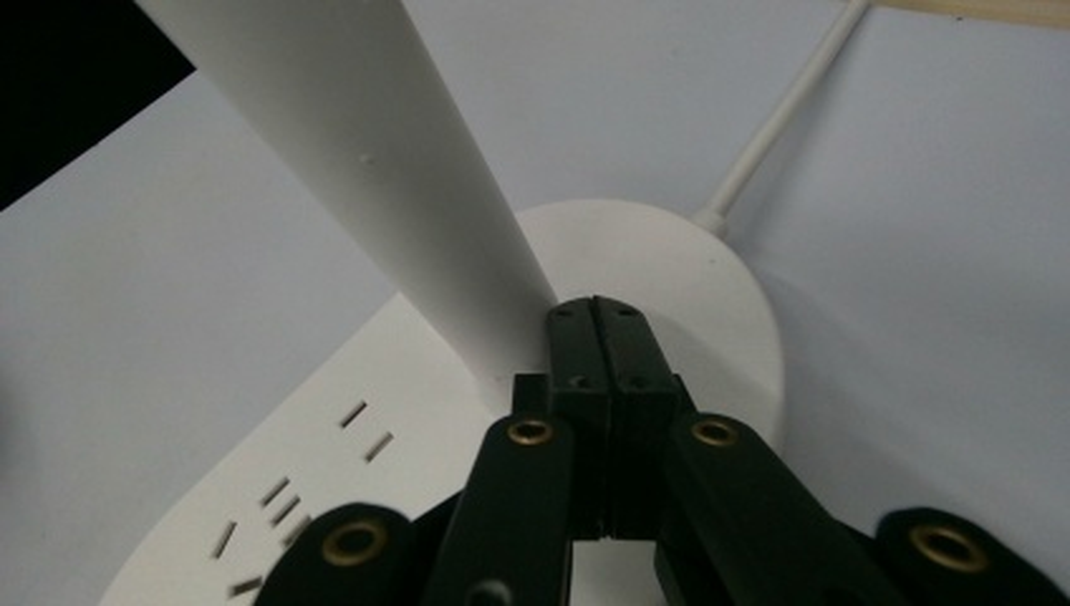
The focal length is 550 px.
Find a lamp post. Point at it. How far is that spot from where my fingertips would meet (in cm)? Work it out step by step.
Where the fingertips would meet: pixel (577, 334), depth ≈ 11.2 cm
Lamp post: pixel (382, 165), depth ≈ 6.5 cm
Forward = object depth − fingertip depth = 6.5 − 11.2 = -4.7 cm
Right of the fingertips ≈ -2.7 cm
Down from the fingertips ≈ -2.3 cm
Distance = √(forward² + right² + down²) = √((-4.7)² + (-2.7)² + (-2.3)²) = 5.9 cm
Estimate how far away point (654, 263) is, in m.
0.13
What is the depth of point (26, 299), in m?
0.28
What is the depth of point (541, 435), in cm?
6.6
